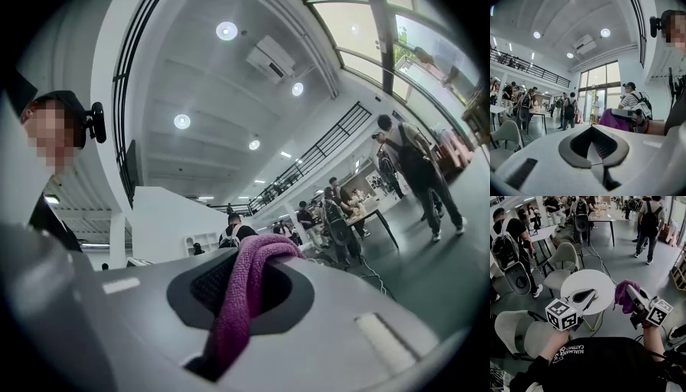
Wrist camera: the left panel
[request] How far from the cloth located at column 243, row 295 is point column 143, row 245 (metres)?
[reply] 3.49 m
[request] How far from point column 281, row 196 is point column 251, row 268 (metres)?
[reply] 5.49 m
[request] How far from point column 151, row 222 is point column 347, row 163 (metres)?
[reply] 6.98 m
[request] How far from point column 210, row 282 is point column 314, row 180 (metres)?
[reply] 5.06 m
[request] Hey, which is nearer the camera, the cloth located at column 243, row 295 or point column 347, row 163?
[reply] the cloth located at column 243, row 295
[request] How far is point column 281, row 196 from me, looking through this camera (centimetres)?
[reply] 529 cm
